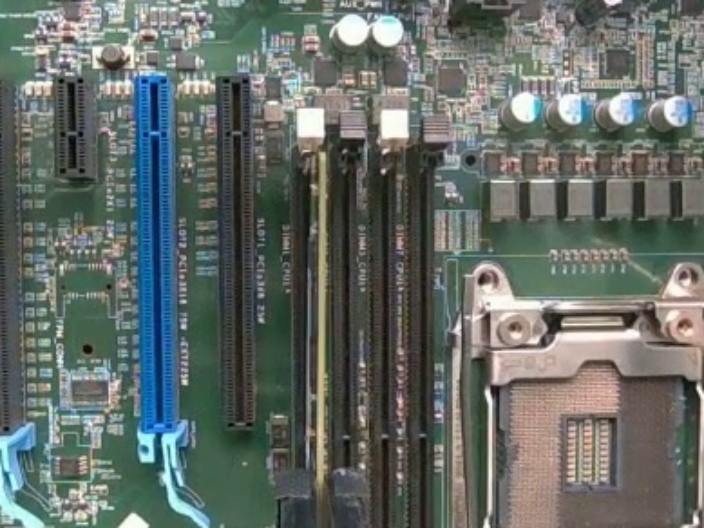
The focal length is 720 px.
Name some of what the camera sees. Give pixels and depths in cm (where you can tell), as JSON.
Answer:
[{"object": "empty processor socket", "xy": [590, 442], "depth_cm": 20.3}, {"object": "ram", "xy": [319, 340]}]

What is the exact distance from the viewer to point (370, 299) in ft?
0.628

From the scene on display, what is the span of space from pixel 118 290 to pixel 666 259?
0.491 ft

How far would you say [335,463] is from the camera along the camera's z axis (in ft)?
0.625

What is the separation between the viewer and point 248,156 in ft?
0.594

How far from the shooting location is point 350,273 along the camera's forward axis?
0.623 feet

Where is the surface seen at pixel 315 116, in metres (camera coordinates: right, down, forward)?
(-0.009, -0.035, 0.171)

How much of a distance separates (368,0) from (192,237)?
3.08 inches

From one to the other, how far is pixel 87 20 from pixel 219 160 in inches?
2.01

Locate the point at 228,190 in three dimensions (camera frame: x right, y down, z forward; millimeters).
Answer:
(-32, -19, 180)

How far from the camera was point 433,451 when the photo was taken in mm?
194

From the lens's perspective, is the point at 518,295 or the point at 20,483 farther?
the point at 518,295

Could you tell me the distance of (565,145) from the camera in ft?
0.656

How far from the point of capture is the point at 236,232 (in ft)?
0.599

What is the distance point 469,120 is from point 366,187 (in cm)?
3.4

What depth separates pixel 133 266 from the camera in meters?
0.183
